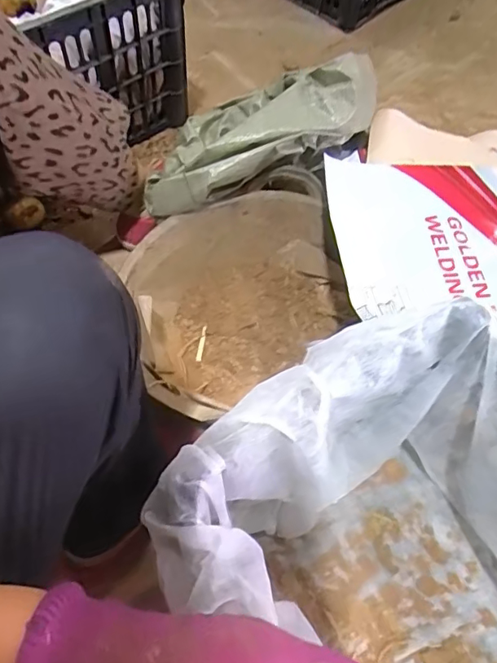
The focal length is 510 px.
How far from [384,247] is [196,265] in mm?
270

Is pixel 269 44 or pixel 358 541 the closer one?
pixel 358 541

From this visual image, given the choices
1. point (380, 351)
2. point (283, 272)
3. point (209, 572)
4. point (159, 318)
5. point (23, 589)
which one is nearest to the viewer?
point (23, 589)

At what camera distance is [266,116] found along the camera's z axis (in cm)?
69.4

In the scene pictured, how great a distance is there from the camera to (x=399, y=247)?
660mm

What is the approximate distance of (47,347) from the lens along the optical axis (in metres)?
0.282

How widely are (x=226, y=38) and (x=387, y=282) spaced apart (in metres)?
0.799

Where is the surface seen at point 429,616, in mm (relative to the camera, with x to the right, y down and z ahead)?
(205, 323, 583)

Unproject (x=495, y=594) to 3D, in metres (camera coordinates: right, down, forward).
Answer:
(0.284, 0.302, 0.592)

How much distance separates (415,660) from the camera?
1.832ft

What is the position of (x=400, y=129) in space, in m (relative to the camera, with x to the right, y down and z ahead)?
(0.213, -0.284, 0.723)

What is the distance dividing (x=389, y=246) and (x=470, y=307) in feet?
0.701

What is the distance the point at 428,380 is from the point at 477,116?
820mm

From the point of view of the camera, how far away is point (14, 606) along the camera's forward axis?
23.6 centimetres

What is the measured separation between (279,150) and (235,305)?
222 millimetres

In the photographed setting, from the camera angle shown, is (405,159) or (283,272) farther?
(283,272)

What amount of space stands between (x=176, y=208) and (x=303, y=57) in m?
0.678

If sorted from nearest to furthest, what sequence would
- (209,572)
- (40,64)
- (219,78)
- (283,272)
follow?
(209,572), (40,64), (283,272), (219,78)

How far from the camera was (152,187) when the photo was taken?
2.267 feet

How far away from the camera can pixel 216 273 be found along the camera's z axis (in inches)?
30.23

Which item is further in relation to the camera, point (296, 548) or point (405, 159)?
point (405, 159)

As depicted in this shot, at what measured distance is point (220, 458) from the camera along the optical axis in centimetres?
39.0

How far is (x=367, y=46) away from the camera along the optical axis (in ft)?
3.818
